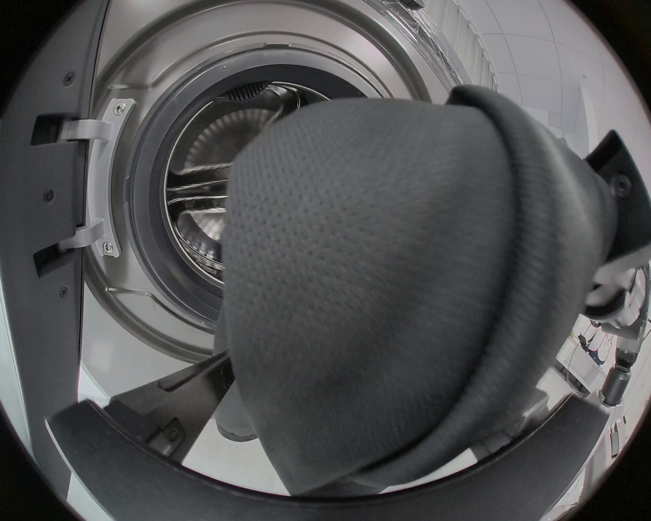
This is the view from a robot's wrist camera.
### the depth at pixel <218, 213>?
383mm.

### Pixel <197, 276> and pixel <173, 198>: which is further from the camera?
Pixel <173, 198>.

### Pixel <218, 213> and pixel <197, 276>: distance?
253mm.

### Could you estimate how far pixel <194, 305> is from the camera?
156mm.

